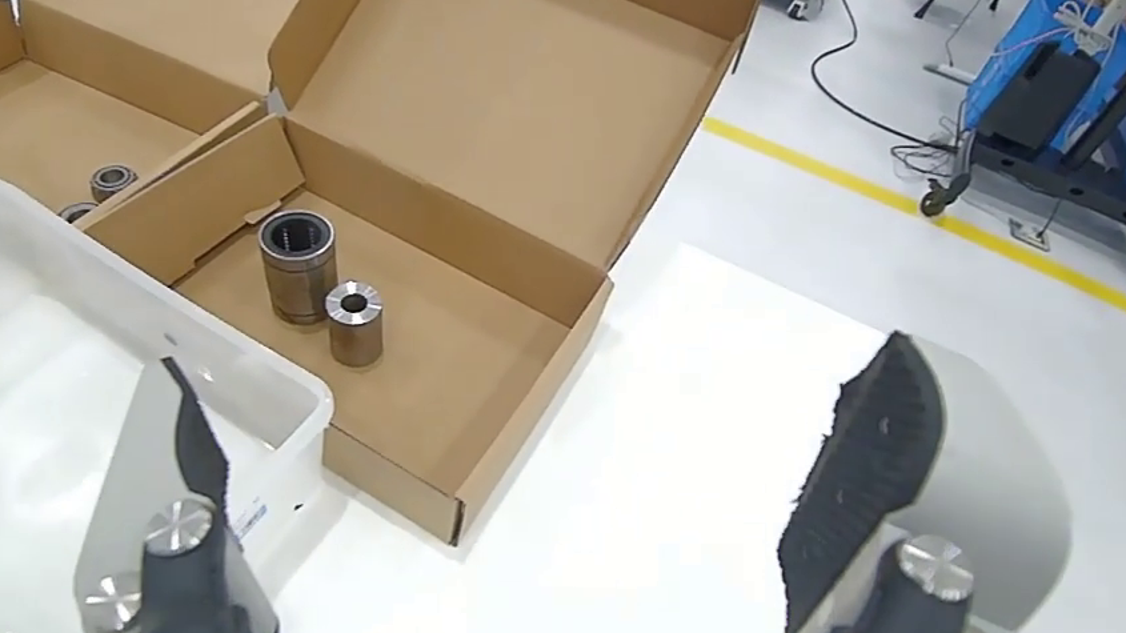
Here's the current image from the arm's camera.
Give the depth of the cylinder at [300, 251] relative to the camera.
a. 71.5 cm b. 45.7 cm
b
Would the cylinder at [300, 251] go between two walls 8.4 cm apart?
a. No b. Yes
b
